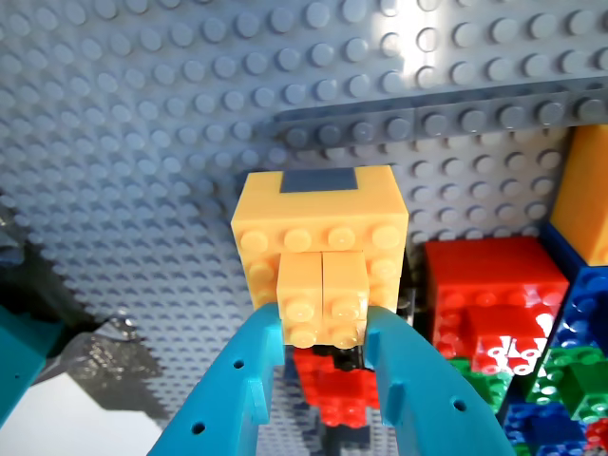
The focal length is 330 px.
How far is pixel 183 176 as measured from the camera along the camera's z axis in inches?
3.71

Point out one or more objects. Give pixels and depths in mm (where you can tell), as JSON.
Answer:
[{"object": "grey baseplate", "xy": [142, 143], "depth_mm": 89}, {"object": "red brick", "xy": [484, 286], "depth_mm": 83}, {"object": "orange Lego brick", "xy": [322, 249]}]

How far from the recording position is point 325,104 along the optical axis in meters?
0.079

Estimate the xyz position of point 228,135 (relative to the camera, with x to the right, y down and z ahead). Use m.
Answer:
(-0.021, -0.023, 0.086)

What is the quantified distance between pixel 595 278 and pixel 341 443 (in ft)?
0.471

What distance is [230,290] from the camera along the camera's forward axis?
0.395 feet

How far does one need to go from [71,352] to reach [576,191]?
0.188m

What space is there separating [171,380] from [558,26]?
19.0 centimetres

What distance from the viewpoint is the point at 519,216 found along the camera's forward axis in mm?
91

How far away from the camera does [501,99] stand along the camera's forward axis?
68mm

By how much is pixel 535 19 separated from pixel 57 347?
188 millimetres

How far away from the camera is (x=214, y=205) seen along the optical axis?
99 millimetres

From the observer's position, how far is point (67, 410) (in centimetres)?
20.6

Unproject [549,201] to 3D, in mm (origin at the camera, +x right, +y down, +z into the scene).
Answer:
(63, -6, 88)

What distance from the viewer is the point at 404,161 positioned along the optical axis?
86 mm

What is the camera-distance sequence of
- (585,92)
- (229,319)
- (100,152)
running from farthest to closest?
(229,319)
(100,152)
(585,92)

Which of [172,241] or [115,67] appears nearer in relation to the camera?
[115,67]

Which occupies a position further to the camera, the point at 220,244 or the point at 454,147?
the point at 220,244
